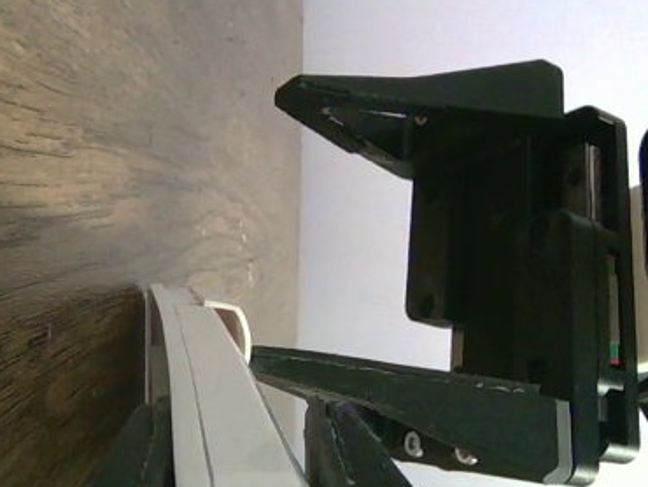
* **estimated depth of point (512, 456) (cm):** 17.1
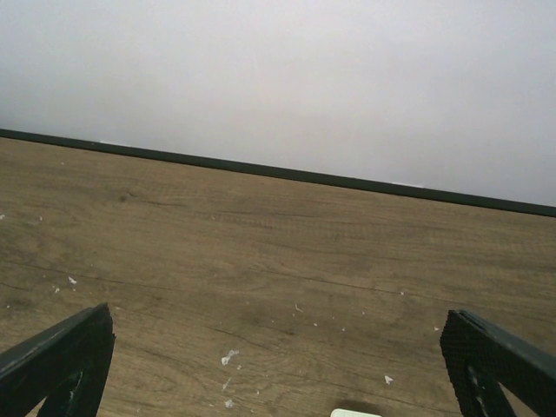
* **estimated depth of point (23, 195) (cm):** 53.9
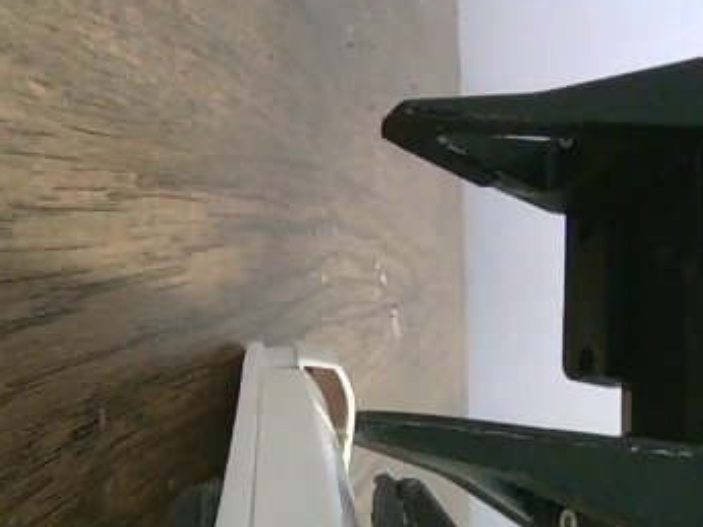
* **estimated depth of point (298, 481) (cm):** 8.7
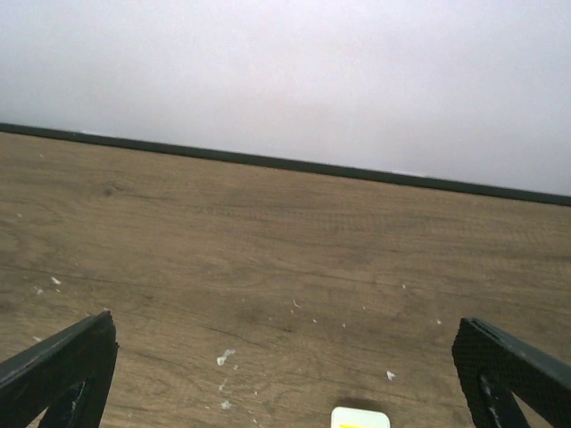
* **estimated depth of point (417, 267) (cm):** 43.9
